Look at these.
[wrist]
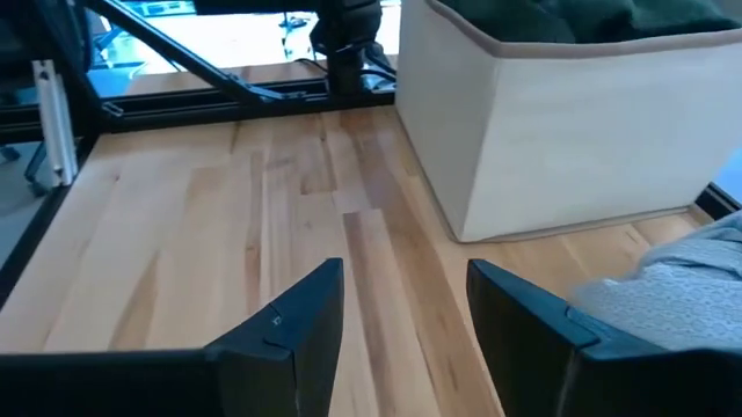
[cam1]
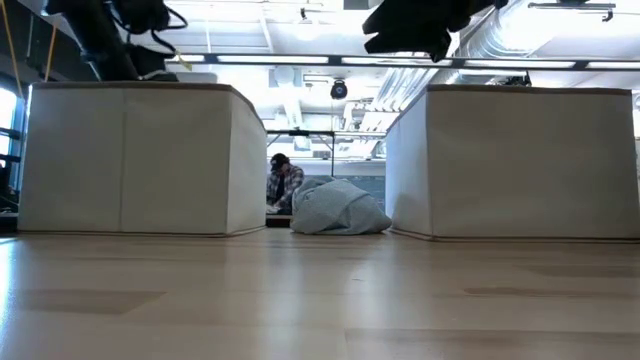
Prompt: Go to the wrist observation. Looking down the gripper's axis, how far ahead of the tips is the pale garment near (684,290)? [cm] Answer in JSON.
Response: {"estimate_cm": 13.6}

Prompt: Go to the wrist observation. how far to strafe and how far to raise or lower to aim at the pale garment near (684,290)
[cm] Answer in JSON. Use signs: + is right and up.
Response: {"right_cm": 21.1, "up_cm": -9.2}

